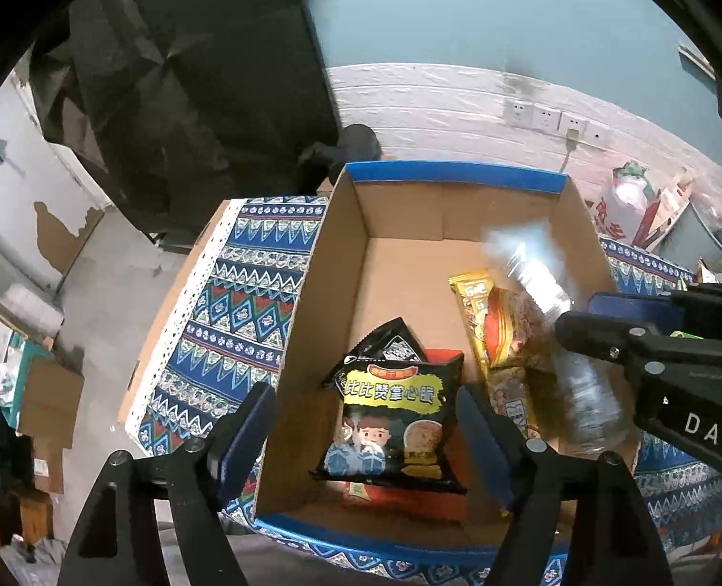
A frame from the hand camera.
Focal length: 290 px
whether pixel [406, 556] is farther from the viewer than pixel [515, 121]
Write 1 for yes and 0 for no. 0
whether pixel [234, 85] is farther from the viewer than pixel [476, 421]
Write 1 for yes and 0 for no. 1
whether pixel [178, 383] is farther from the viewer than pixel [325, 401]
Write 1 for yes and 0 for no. 1
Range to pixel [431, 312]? roughly 11.3 inches
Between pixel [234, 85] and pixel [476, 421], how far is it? roughly 23.8 inches
